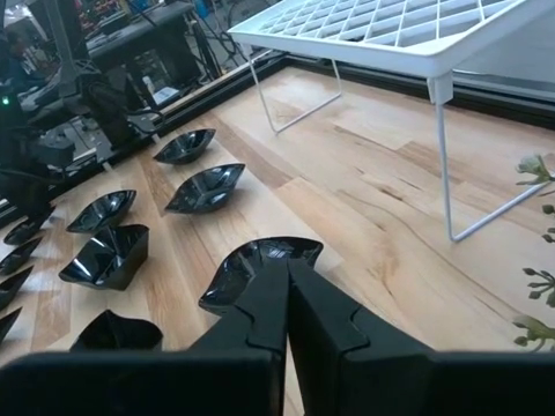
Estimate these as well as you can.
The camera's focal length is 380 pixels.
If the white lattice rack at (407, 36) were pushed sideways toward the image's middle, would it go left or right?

Left.

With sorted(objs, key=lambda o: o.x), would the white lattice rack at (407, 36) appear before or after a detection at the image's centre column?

After.

